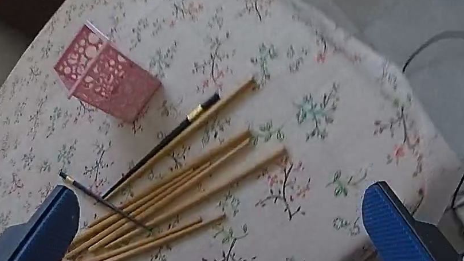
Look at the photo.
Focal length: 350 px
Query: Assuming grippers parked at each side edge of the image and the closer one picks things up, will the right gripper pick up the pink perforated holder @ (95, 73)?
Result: No
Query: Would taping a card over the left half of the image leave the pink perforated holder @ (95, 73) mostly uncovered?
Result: No
